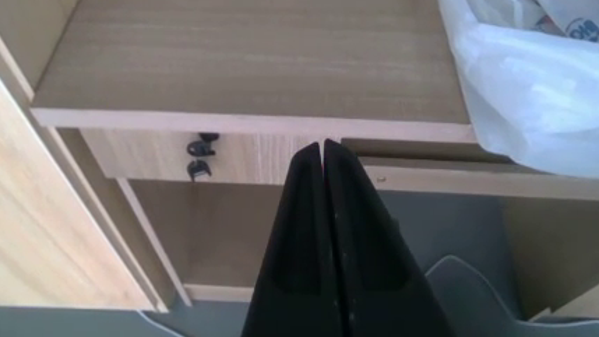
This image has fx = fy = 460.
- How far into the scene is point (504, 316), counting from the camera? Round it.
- 43 inches
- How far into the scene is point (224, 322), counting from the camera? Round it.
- 42 inches
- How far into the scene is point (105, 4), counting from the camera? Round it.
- 22 inches
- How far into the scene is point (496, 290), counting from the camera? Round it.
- 44 inches
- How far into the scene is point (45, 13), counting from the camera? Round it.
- 19 inches
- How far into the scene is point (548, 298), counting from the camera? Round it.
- 40 inches
